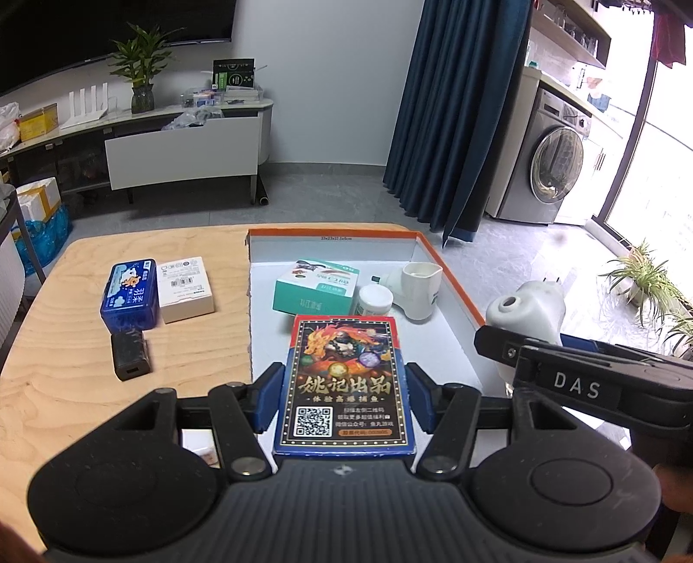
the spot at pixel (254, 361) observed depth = 29.0 cm
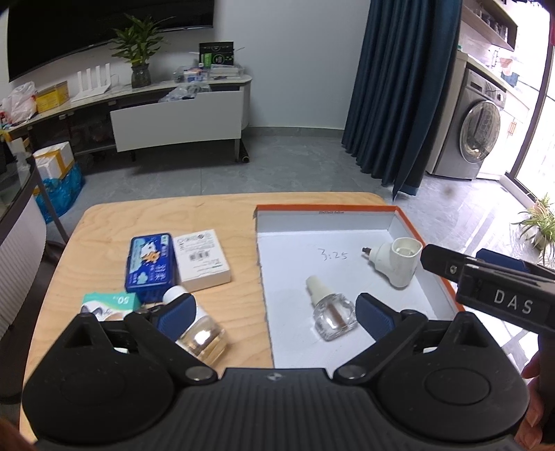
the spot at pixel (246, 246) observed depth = 36.1 cm
